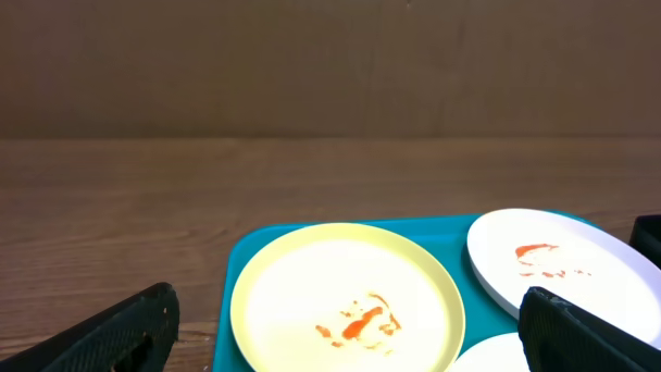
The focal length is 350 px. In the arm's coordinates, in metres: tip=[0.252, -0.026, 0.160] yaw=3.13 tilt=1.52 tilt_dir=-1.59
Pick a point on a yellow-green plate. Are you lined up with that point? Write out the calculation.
Yellow-green plate: at (347, 296)
Spot straight below the gripper: below the picture
Offset right in the picture ≈ 0.012 m
Offset up in the picture ≈ 0.152 m
Picture right, in the arm's axes = (cos(yaw), sin(yaw)) = (cos(3.13), sin(3.13)) = (-1.000, 0.012)
Picture up, in the arm's axes = (-sin(yaw), cos(yaw)) = (-0.012, -1.000)
Move = offset right · picture right + offset up · picture up = 0.012 · (-1.000, 0.012) + 0.152 · (-0.012, -1.000) = (-0.014, -0.152) m
Goal = tip + move = (0.252, -0.026) + (-0.014, -0.152) = (0.238, -0.178) m
Length of the move = √((-0.014)² + (-0.152)²) = 0.153 m
Lined up (within 0.02 m)? 0.153 ≥ 0.02, so no
